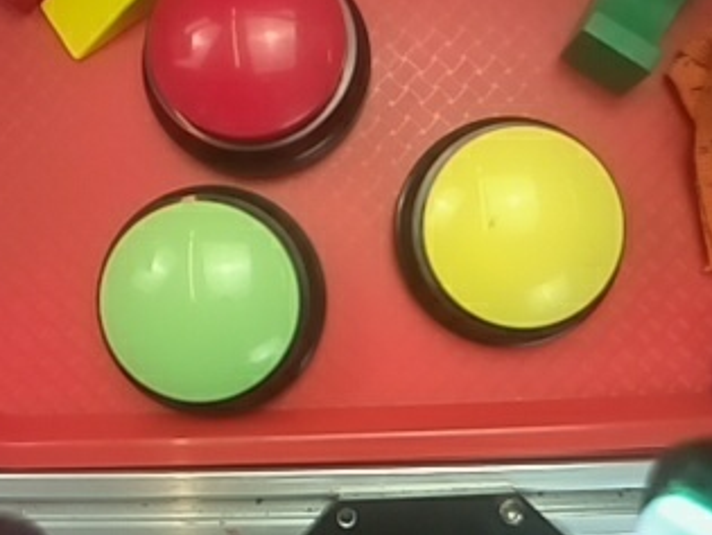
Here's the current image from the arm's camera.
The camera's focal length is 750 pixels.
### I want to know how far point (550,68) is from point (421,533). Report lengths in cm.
roughly 18.8 cm

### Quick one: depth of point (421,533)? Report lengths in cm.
roughly 27.2 cm

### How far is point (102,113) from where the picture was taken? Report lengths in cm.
roughly 29.8 cm

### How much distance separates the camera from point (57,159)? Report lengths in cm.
roughly 29.6 cm

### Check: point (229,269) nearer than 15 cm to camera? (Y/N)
N

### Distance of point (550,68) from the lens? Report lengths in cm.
roughly 30.0 cm

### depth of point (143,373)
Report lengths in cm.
roughly 26.6 cm

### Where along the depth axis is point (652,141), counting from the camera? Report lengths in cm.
roughly 29.8 cm

